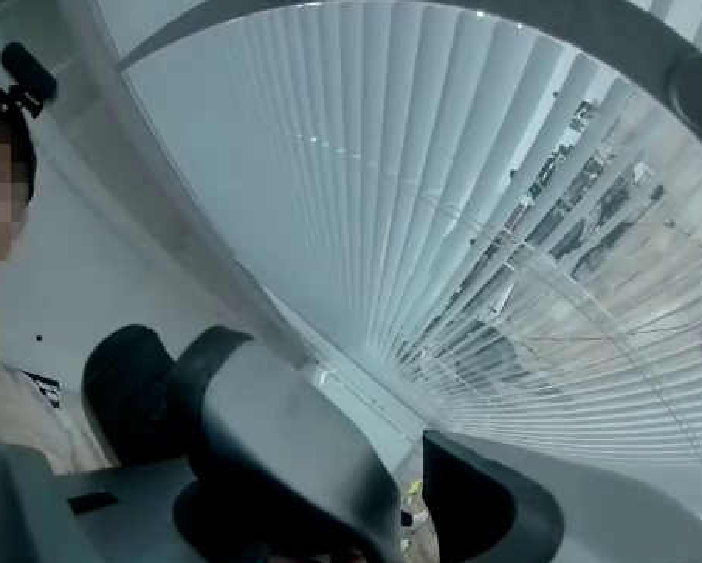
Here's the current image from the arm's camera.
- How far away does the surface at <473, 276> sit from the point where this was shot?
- 256 mm.
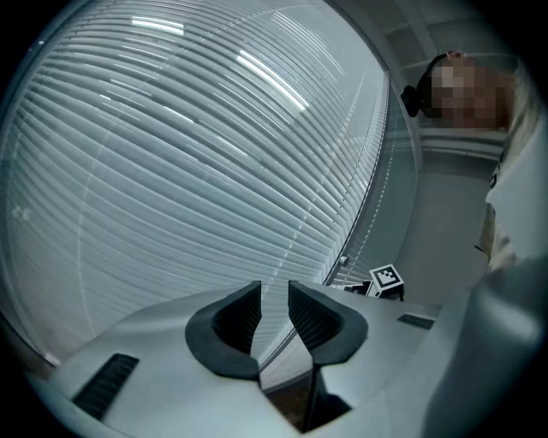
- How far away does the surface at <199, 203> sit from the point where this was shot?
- 176 mm.
